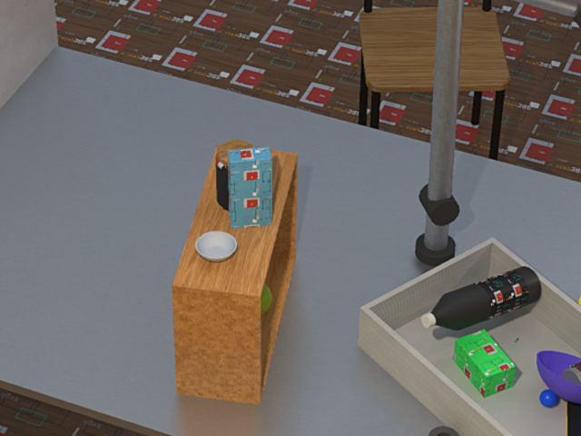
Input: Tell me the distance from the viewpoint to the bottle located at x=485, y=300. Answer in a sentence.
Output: It's roughly 4.0 metres from the lens.
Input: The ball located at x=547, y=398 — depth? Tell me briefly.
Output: Estimated at 3.9 metres.
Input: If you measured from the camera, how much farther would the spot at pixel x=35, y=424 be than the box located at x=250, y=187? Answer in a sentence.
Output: It's 1.1 metres farther away.
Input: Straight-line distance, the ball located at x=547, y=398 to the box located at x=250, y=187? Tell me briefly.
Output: roughly 0.8 metres
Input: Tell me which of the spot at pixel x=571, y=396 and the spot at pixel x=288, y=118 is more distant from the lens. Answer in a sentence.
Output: The spot at pixel x=288, y=118 is more distant.
